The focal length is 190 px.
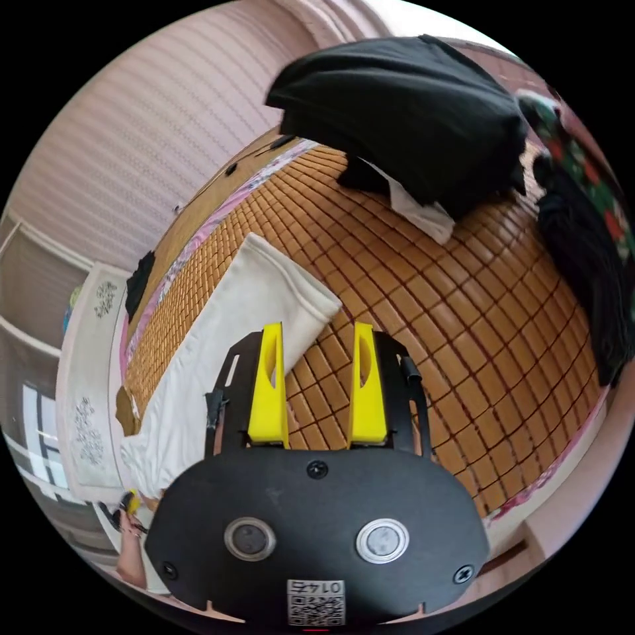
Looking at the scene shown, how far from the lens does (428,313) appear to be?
7.48 inches

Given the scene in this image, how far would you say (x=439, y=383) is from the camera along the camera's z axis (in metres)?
0.166

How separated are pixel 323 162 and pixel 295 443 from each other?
62.5cm

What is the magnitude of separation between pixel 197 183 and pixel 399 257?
183.7 centimetres

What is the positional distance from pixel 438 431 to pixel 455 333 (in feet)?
0.352

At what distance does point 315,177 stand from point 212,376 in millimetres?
509

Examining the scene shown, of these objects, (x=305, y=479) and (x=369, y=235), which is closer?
(x=305, y=479)

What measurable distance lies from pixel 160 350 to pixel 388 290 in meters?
0.733

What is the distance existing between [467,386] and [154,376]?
83.4 cm

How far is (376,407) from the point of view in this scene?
0.221 feet

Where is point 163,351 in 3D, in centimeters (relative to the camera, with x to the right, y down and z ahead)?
(-52.6, 9.2, 50.2)

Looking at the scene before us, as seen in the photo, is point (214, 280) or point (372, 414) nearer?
point (372, 414)

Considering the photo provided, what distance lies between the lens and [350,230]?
0.277 metres

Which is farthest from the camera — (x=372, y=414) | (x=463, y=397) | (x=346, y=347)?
(x=346, y=347)

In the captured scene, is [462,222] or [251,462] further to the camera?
[462,222]

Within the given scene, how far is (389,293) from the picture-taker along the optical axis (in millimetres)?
220

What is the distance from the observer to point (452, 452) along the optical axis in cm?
13.6

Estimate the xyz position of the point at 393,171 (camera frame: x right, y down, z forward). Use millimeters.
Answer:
(81, -163, 149)

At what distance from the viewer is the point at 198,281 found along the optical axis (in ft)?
1.588

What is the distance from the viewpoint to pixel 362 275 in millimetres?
244

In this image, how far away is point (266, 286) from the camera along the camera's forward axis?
309 millimetres

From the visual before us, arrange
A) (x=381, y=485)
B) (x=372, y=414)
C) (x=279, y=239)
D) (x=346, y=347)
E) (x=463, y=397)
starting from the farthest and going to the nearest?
1. (x=279, y=239)
2. (x=346, y=347)
3. (x=463, y=397)
4. (x=372, y=414)
5. (x=381, y=485)

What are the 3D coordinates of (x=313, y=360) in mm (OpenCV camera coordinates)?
(-5, 47, 241)
